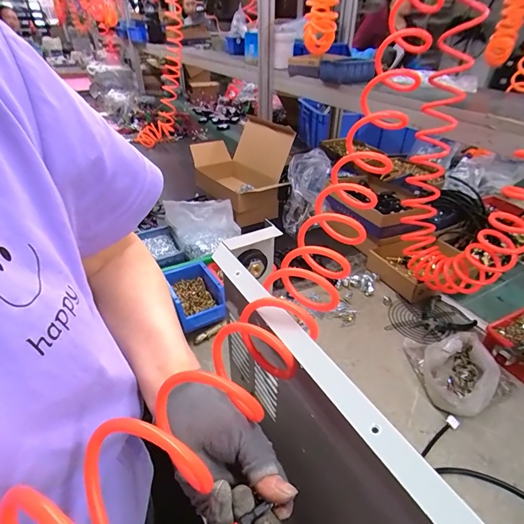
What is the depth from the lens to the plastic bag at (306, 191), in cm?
104.1
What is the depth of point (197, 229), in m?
0.780
